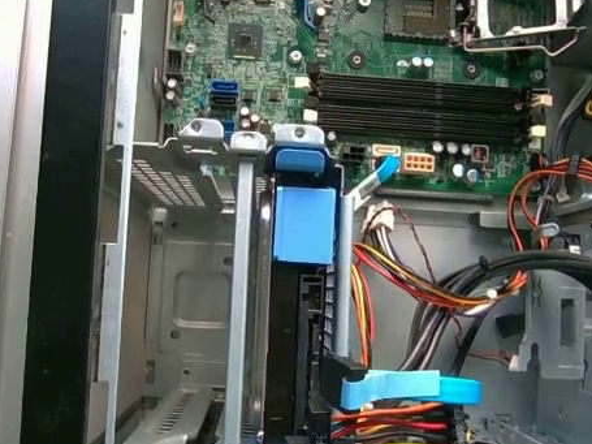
The camera is separated from the point at <201, 87> by 328 millimetres.
The depth of the point at <78, 59> is 164 millimetres.
Seen from the camera, the point at <448, 297> lies further off than the point at <327, 215> by about 97 millimetres.
The distance from the camera to the point at <165, 190> comes out to 268 millimetres.
The distance between the lens and the point at <381, 89> is 331 millimetres.
